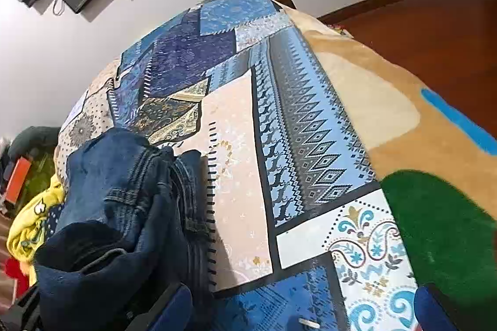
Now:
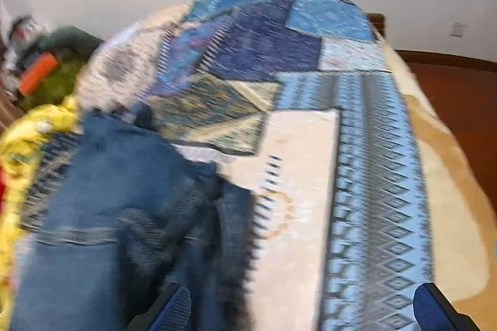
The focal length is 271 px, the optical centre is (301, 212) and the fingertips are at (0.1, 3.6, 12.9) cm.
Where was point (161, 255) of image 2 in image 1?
[137, 208]
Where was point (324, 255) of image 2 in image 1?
[259, 161]
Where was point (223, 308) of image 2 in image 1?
[196, 238]
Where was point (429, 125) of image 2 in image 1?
[327, 39]
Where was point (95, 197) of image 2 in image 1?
[88, 204]
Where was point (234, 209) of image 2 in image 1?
[185, 162]
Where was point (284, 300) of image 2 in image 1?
[239, 210]
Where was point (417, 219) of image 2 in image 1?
[325, 100]
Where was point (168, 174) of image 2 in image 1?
[127, 151]
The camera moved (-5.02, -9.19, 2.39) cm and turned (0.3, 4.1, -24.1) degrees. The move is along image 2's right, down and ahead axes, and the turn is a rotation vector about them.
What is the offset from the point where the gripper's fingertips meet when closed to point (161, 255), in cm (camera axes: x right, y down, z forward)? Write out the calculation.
In image 1: (137, 208)
Lens distortion: too large to triangulate
Estimated depth ≈ 15.4 cm
Right of the camera ≈ -8.9 cm
Down from the camera ≈ 2.7 cm
Offset = (right, down, depth) − fingertips = (-8.9, 2.7, 15.4) − (0.1, 3.6, 12.9) = (-9.0, -0.9, 2.5) cm
Would closing now pinch that exact spot? no
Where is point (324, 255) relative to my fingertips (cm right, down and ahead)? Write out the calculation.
In image 1: (259, 161)
Lens distortion: small
With the camera's turn undone = (259, 161) rotated by (-0.3, -4.1, 24.1) degrees = (264, 145)
Parallax in y = 145 − 255 = -110 px
Pixels from centre = 145 − 212 = -67 px
Depth = (focal length × move down − pixels from centre × move ahead) ÷ parallax = (271 × (-9.19) − (-67) × 2.39) ÷ (-110) = (-2490.49 − (-160.13)) ÷ (-110) = -2330.36 ÷ (-110) = 21.2 cm
Right of the camera = (x − centre x) × depth ÷ focal length = (324 − 301) × 21.2 ÷ 271 = 1.8 cm
Down from the camera = (y − centre y) × depth ÷ focal length = (255 − 212) × 21.2 ÷ 271 = 3.4 cm
Offset = (right, down, depth) − fingertips = (1.8, 3.4, 21.2) − (0.1, 3.6, 12.9) = (1.7, -0.2, 8.3) cm
Would closing now pinch that exact spot? no
